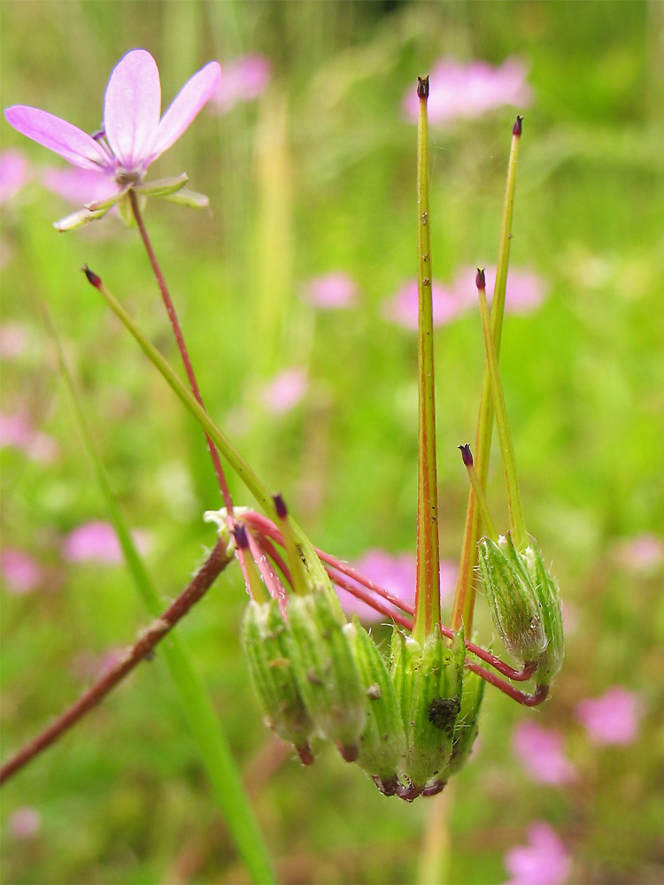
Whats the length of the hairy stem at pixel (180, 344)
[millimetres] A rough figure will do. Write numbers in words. Eighteen millimetres.
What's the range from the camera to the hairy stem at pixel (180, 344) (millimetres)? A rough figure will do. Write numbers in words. Seventy millimetres.
